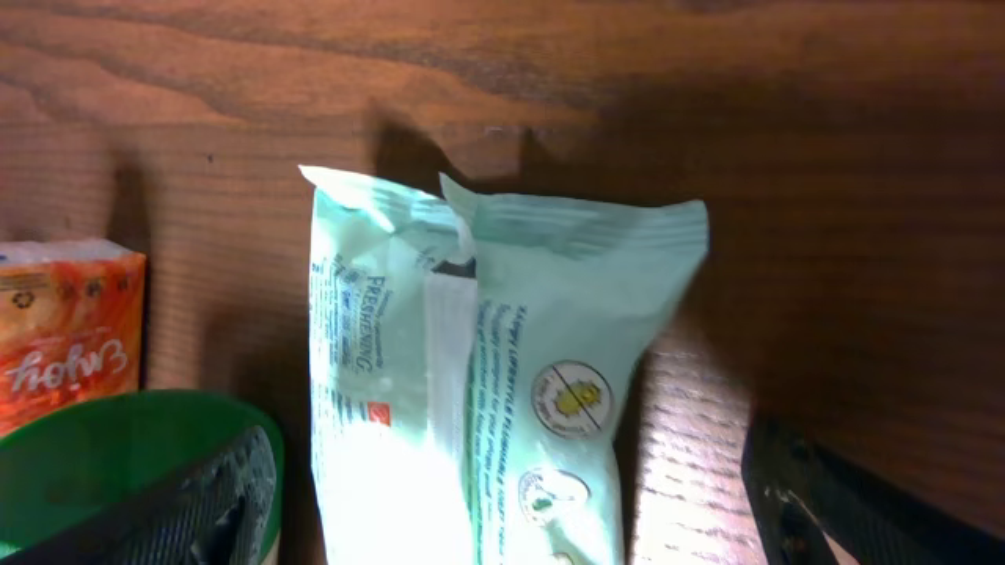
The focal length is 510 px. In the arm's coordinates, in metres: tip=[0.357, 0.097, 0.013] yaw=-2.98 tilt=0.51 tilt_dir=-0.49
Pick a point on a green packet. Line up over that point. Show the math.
Green packet: pixel (473, 479)
Spot straight below the gripper: (496, 467)
Offset right in the image: about -0.004 m
Offset up in the image: about -0.002 m
Image right, in the arm's axes = (cos(yaw), sin(yaw)) = (cos(-2.98), sin(-2.98)) = (-0.987, -0.161)
Image up, in the arm's axes = (-sin(yaw), cos(yaw)) = (0.161, -0.987)
Move = offset right * image right + offset up * image up = -0.004 * (-0.987, -0.161) + (-0.002) * (0.161, -0.987) = (0.004, 0.003) m
Goal = tip + move = (0.357, 0.097) + (0.004, 0.003) = (0.361, 0.100) m
Distance to move = sqrt(0.004^2 + 0.003^2) = 0.005 m
Lined up already (within 0.02 m)? 0.005 < 0.02, so yes
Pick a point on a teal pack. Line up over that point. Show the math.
Teal pack: pixel (588, 264)
Spot straight below the gripper: (496, 467)
Offset right in the image: about 0.015 m
Offset up in the image: about 0.039 m
Image right, in the arm's axes = (cos(yaw), sin(yaw)) = (cos(-2.98), sin(-2.98)) = (-0.987, -0.161)
Image up, in the arm's axes = (-sin(yaw), cos(yaw)) = (0.161, -0.987)
Move = offset right * image right + offset up * image up = 0.015 * (-0.987, -0.161) + 0.039 * (0.161, -0.987) = (-0.009, -0.041) m
Goal = tip + move = (0.357, 0.097) + (-0.009, -0.041) = (0.348, 0.056) m
Distance to move = sqrt((-0.009)^2 + (-0.041)^2) = 0.042 m
Lined up already (within 0.02 m)? 0.042 >= 0.02, so no
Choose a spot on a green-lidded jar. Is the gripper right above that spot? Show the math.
Green-lidded jar: pixel (82, 460)
Spot straight below the gripper: (496, 467)
Offset right in the image: about -0.101 m
Offset up in the image: about -0.012 m
Image right, in the arm's axes = (cos(yaw), sin(yaw)) = (cos(-2.98), sin(-2.98)) = (-0.987, -0.161)
Image up, in the arm's axes = (-sin(yaw), cos(yaw)) = (0.161, -0.987)
Move = offset right * image right + offset up * image up = -0.101 * (-0.987, -0.161) + (-0.012) * (0.161, -0.987) = (0.098, 0.028) m
Goal = tip + move = (0.357, 0.097) + (0.098, 0.028) = (0.455, 0.125) m
Distance to move = sqrt(0.098^2 + 0.028^2) = 0.102 m
Lined up (within 0.02 m)? 0.102 >= 0.02, so no
